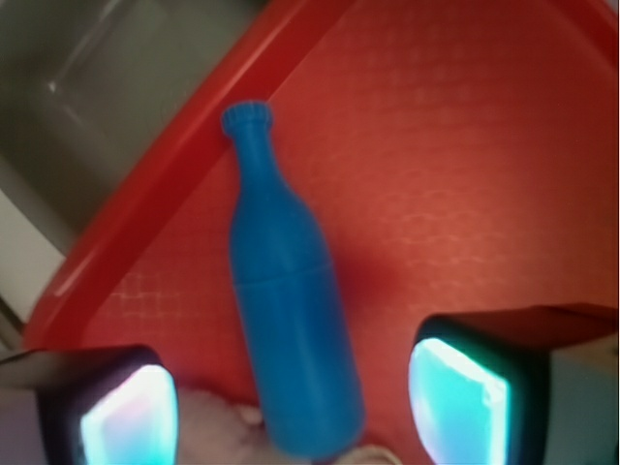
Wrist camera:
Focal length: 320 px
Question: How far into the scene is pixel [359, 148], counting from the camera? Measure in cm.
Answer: Its depth is about 13.0 cm.

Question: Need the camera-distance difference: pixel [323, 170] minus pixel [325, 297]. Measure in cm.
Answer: It's 2.4 cm deeper.

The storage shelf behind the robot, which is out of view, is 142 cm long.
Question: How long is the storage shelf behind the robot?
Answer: 142 cm

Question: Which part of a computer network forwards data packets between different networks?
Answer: A router

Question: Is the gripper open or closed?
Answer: Open

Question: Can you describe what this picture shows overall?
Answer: A toy-like bottle in a single blue colour lies in a red tray, with a pale object partly visible near its base. Two dark gripper fingers with glowing blue-green pads reach in from the lower corners. A greyish surface or container can be seen beyond the tray at the upper left.

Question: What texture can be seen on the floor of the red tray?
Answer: It has a faint, raised grid-like texture.

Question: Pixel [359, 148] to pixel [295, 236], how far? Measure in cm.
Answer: The distance is about 5.0 cm.

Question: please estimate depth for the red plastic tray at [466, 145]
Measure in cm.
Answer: The red plastic tray at [466, 145] sits about 12.6 cm away.

